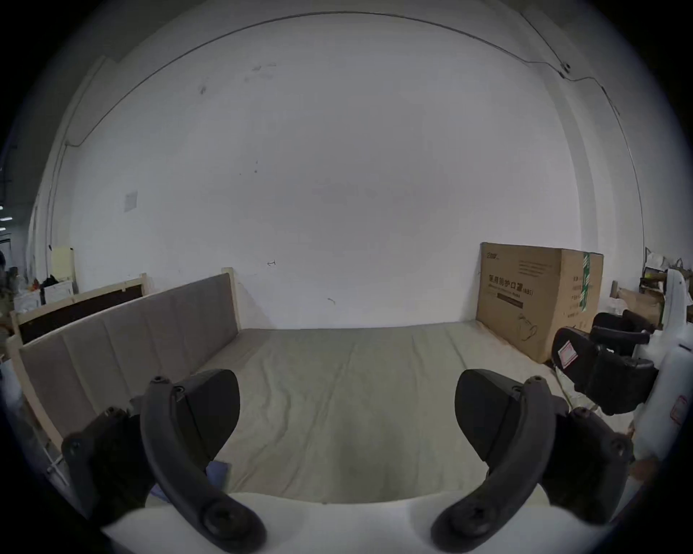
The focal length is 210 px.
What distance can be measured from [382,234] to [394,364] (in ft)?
2.169

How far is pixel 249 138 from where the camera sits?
95.6cm

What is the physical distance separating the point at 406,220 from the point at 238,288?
3.413ft

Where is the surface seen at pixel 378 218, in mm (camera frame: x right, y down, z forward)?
(172, -318, 1063)

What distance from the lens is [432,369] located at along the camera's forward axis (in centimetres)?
70.1

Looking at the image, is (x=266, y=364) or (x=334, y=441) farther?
(x=266, y=364)

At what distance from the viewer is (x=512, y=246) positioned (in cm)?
80.7

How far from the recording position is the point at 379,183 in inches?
40.53

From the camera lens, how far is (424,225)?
1.072m

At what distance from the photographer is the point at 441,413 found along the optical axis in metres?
0.471

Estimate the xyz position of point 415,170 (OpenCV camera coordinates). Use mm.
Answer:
(388, -607, 1014)

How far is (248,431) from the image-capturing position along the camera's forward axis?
1.351ft

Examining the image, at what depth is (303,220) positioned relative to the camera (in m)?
1.058

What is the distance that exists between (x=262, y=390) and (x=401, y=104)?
1617 millimetres

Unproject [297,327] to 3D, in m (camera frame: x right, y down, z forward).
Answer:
(-0.287, 0.289, 1.157)

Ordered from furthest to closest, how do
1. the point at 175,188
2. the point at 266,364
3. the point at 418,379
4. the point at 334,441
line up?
the point at 175,188
the point at 266,364
the point at 418,379
the point at 334,441

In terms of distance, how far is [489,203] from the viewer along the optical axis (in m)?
1.041

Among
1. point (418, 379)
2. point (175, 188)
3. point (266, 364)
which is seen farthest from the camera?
point (175, 188)

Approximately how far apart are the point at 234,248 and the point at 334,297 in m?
0.655

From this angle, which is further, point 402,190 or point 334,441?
point 402,190

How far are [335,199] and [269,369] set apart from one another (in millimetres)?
881

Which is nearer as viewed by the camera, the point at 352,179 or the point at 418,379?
the point at 418,379

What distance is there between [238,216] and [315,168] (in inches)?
20.43
